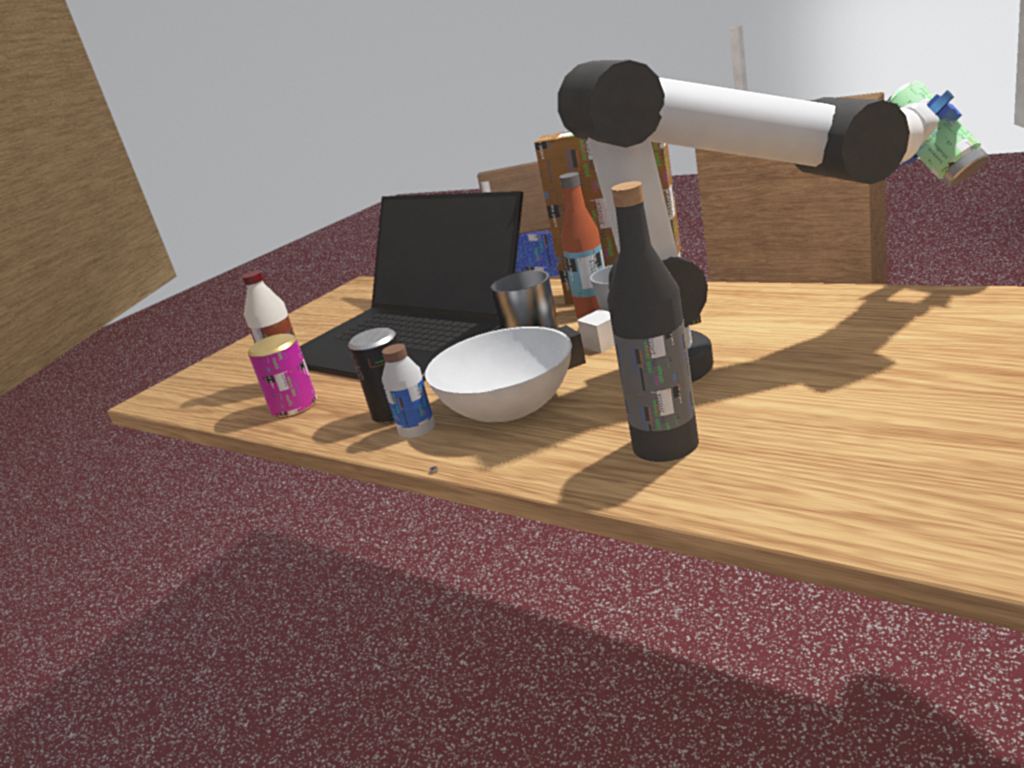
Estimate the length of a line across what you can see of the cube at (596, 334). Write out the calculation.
Actual size ≈ 6.0 cm
Opposite edges: (592, 313), (600, 352)
Size in pixels = √((600 − 592)² + (352 − 313)²) = 40 px
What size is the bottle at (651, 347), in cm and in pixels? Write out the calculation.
Actual size ≈ 30.4 cm
Opposite edges: (624, 183), (670, 460)
Size in pixels = √((670 − 624)² + (460 − 183)²) = 281 px
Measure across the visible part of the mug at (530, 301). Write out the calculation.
Actual size ≈ 8.7 cm
Opposite edges: (495, 308), (552, 297)
Size in pixels = √((552 − 495)² + (308 − 297)²) = 58 px
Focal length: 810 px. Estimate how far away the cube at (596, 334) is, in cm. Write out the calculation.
Distance = focal length × actual size / size in pixels = 810 × 6.0 / 40 = 121.5 cm
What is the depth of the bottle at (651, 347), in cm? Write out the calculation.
Distance = focal length × actual size / size in pixels = 810 × 30.4 / 281 = 87.6 cm
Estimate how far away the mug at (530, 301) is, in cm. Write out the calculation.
Distance = focal length × actual size / size in pixels = 810 × 8.7 / 58 = 121.5 cm
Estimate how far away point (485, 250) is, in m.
1.40
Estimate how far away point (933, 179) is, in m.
4.38
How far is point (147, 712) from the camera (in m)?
1.94
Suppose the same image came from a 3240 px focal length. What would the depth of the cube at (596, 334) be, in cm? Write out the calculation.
Distance = focal length × actual size / size in pixels = 3240 × 6.0 / 40 = 486.0 cm
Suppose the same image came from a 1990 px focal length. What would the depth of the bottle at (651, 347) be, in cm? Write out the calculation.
Distance = focal length × actual size / size in pixels = 1990 × 30.4 / 281 = 215.3 cm
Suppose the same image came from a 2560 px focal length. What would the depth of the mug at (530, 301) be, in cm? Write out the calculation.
Distance = focal length × actual size / size in pixels = 2560 × 8.7 / 58 = 384.0 cm
